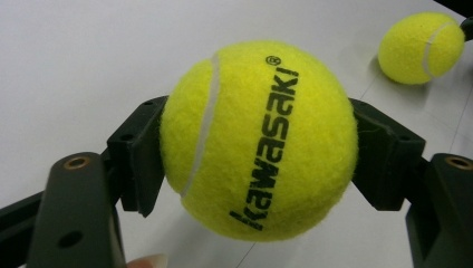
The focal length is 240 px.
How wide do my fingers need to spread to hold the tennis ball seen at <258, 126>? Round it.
About 7 cm
